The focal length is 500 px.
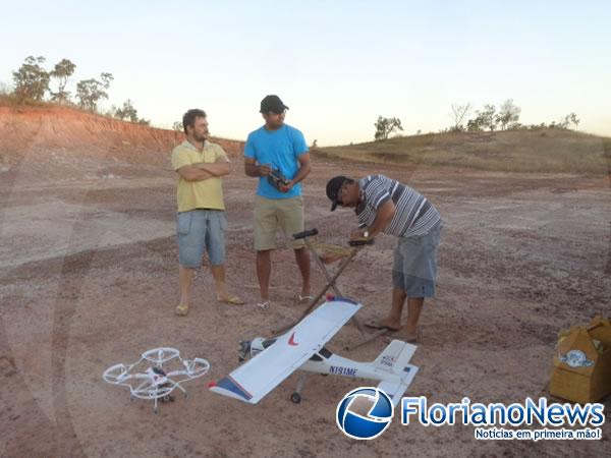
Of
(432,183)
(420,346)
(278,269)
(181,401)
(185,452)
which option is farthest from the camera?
(432,183)

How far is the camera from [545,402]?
3.55m

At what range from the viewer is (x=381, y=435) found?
324 centimetres

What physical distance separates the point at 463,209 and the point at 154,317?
8.83 meters

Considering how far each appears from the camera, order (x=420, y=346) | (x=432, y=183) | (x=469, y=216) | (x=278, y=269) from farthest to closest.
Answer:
(x=432, y=183) > (x=469, y=216) > (x=278, y=269) > (x=420, y=346)

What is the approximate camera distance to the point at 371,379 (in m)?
3.56

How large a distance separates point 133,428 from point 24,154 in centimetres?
1750

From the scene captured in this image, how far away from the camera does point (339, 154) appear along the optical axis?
2909 centimetres

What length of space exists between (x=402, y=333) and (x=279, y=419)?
1.73 m

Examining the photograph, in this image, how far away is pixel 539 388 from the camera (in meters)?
3.76

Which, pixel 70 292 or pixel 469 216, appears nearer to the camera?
pixel 70 292

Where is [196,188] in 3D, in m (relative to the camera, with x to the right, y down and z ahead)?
(-1.08, -0.40, 4.95)

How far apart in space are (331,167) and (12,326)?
63.3 ft

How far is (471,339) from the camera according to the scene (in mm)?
4633

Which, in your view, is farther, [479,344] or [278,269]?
[278,269]

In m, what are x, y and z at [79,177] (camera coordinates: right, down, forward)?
(-7.58, -1.73, 16.88)

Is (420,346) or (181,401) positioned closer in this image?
(181,401)

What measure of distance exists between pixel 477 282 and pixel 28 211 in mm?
9298

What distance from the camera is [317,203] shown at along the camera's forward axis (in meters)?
12.9

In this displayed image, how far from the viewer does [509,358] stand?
168 inches

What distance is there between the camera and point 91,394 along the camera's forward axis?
369cm

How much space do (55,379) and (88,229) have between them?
227 inches

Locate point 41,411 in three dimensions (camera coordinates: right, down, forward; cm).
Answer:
(-182, 126, 346)
